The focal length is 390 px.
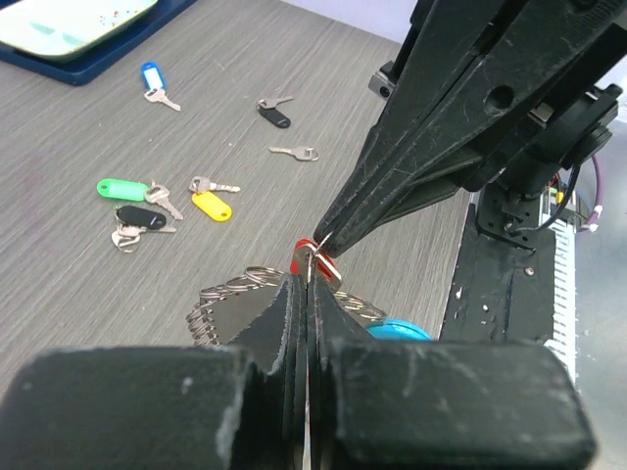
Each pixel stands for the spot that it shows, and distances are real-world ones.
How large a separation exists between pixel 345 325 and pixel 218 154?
0.387 m

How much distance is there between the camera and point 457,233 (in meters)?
0.430

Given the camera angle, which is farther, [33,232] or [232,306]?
[33,232]

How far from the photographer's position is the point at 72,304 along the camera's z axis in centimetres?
32.1

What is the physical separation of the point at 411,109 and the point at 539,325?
32.9 cm

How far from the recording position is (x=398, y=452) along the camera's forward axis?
2.9 cm

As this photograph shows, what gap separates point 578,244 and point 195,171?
45.0cm

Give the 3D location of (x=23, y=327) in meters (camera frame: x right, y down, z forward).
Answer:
(-0.233, 0.072, 0.305)

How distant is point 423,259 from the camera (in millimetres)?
401

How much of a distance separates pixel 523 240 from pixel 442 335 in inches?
6.55

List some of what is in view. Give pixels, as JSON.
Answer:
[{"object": "small ring", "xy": [311, 266]}, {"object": "keyring", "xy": [222, 291]}]

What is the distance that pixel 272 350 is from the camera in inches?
3.06

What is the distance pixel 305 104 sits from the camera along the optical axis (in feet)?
1.707

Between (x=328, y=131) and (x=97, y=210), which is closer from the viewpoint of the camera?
(x=97, y=210)

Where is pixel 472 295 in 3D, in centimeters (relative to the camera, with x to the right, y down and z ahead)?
(15.9, 5.8, 38.5)

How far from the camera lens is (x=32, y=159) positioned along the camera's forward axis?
40.0 cm

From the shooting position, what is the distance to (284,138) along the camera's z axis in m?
0.475

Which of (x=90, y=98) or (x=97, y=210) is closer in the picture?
(x=97, y=210)
